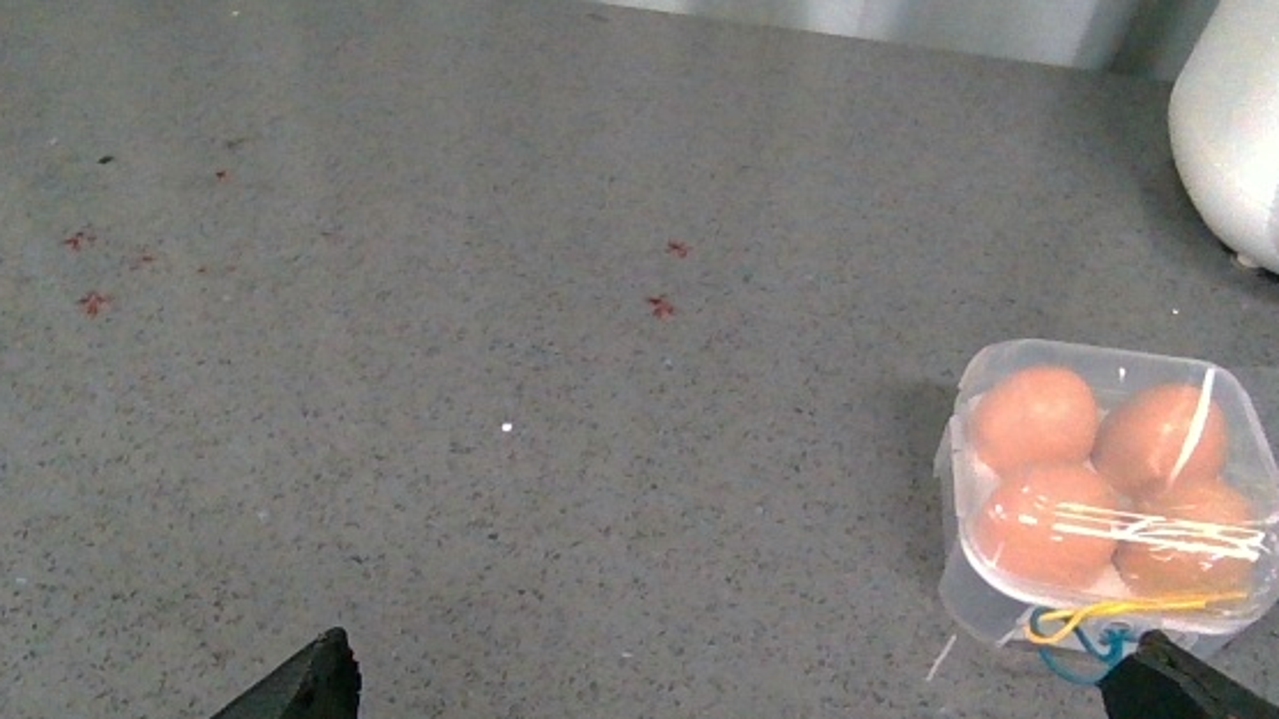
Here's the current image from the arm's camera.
Q1. Does a 2 cm opening suffice to grasp the egg at pixel (1042, 413) across its width? Reply YES or NO.
A1. NO

Q2. depth of the egg at pixel (1042, 413)
Measure in cm. Just the number.
A2. 30.9

Q3. How much distance separates the camera from the box at pixel (1114, 487)? Measure in cm. Just the number.
A3. 29.2

